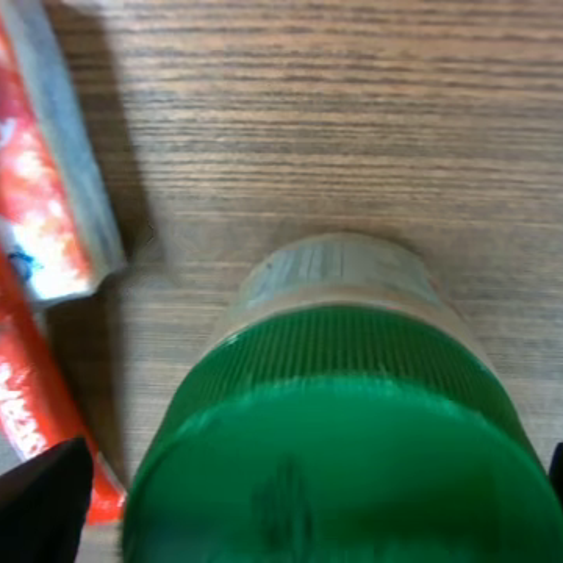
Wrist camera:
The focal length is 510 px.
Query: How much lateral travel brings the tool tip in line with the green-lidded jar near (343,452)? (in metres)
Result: 0.004 m to the right.
